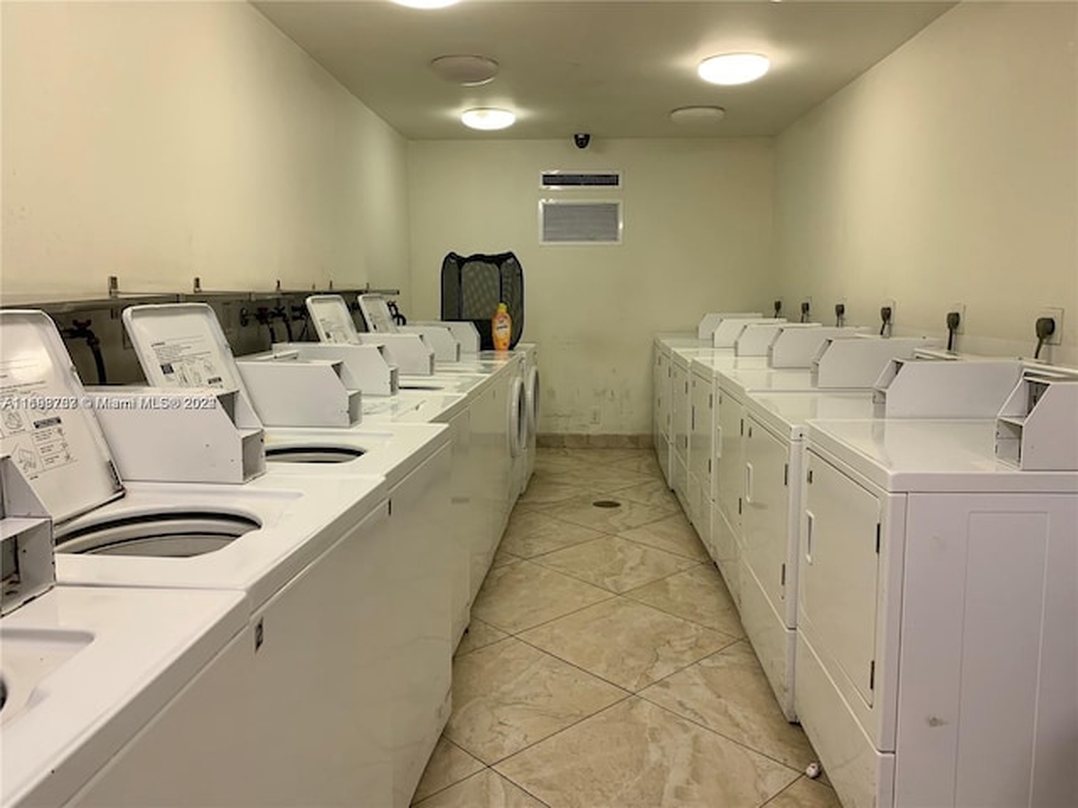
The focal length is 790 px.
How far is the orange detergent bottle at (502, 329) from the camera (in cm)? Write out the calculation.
Edges: (501, 302), (501, 351)
Real span ≈ 28.3 cm
Span in the image = 351 - 302 = 49 px
Distance = focal length * real span / span in the image = 790 * 28.3 / 49 = 456.3 cm
